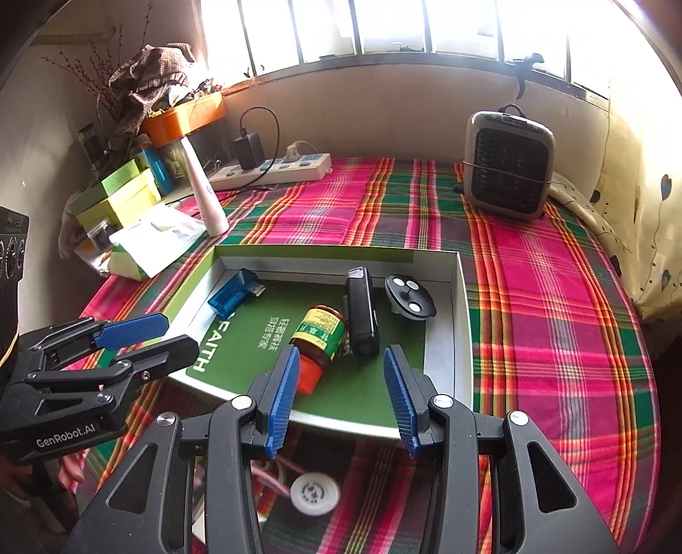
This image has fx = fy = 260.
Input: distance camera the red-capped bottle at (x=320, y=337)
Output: ~16.7 cm
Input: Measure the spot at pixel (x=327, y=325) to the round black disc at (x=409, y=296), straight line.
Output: ~6.7 cm
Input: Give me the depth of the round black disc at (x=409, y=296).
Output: ~19.3 cm
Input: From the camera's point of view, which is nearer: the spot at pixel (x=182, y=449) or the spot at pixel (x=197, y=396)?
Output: the spot at pixel (x=182, y=449)
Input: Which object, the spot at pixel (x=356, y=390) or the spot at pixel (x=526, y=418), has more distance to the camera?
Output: the spot at pixel (x=356, y=390)
